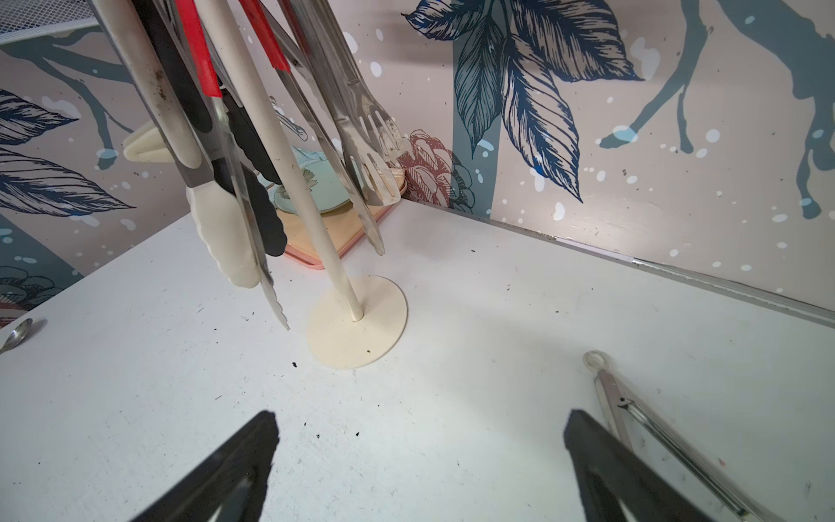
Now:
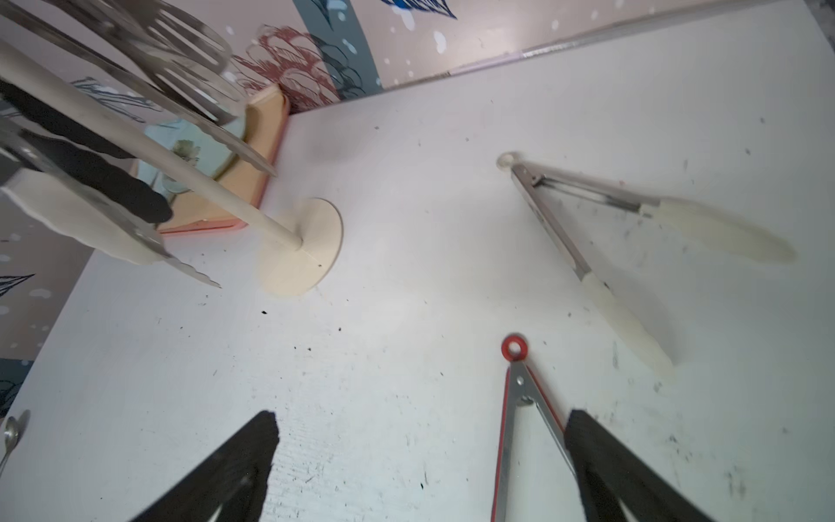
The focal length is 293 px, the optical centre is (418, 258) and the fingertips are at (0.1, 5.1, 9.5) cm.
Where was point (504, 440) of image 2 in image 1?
out of view
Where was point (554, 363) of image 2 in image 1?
out of view
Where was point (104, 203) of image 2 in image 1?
[254, 230]
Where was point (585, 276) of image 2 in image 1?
out of view
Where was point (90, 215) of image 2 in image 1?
[235, 235]
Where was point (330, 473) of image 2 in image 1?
out of view
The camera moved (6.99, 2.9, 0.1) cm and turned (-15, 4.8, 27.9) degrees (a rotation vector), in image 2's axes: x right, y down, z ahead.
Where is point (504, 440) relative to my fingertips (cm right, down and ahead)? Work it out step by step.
Same point in image 1: out of view, so can't triangulate
Estimated depth ≈ 24.1 cm
Right of the camera ≈ 7.1 cm
Down from the camera ≈ 14.0 cm
Offset = (right, down, depth) - fingertips = (7.1, 14.0, 24.1) - (0.1, 5.1, 9.5) = (7.0, 8.9, 14.6) cm
Between the fingers? no
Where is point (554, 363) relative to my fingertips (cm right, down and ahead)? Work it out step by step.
Same point in image 1: out of view, so can't triangulate
Estimated depth ≈ 26.1 cm
Right of the camera ≈ 12.1 cm
Down from the camera ≈ 8.8 cm
Offset = (right, down, depth) - fingertips = (12.1, 8.8, 26.1) - (0.1, 5.1, 9.5) = (12.0, 3.7, 16.6) cm
Between the fingers? no
